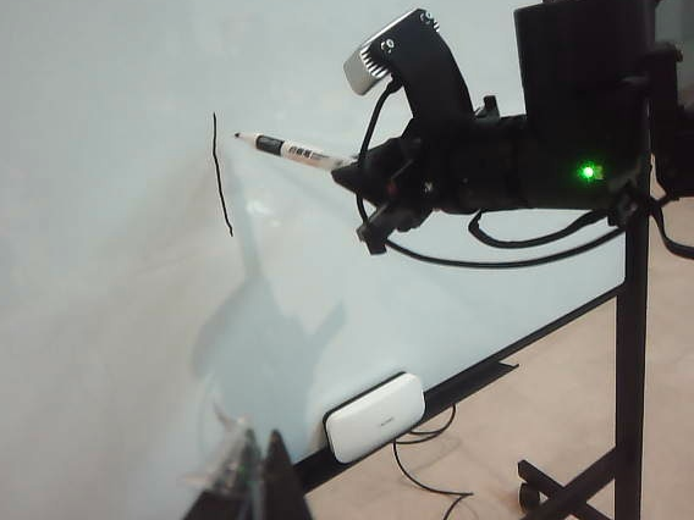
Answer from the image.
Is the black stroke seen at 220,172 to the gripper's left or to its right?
Left.
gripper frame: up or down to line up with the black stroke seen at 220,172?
Down.
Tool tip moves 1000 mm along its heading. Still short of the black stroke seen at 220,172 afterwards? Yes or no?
no
